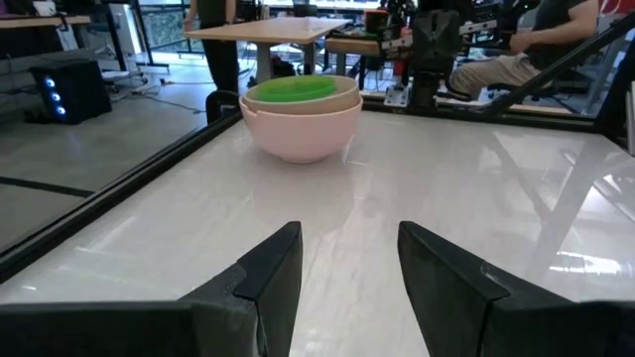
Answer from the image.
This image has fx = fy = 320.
- Depth ordering question: the bright green bowl at pixel [291, 89] in front of the point at [605, 229] relative to the camera? (yes/no)
- no
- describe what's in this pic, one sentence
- A black two-fingered gripper points across a shiny white tabletop towards a stack of pink, beige and green bowls, with people, desks and equipment in the room behind.
- How far from the point at [107, 56] is the point at [605, 229] in centimeters? Answer in a sentence.
- The direct distance between the point at [605, 229] and the point at [107, 56] works out to 431.8 centimetres.
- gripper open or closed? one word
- Open
- How far from the bright green bowl at pixel [291, 89] is the point at [338, 178] in centimeters? Answer in a sentence.
- Between the point at [338, 178] and the bright green bowl at pixel [291, 89], the distance is 17.1 centimetres.
- Does the point at [146, 222] appear closer to the camera than the point at [338, 178] in this picture? (yes/no)
- yes
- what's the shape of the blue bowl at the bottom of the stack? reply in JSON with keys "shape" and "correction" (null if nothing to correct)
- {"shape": "round", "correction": "the bottom bowl is pale pink, not blue"}
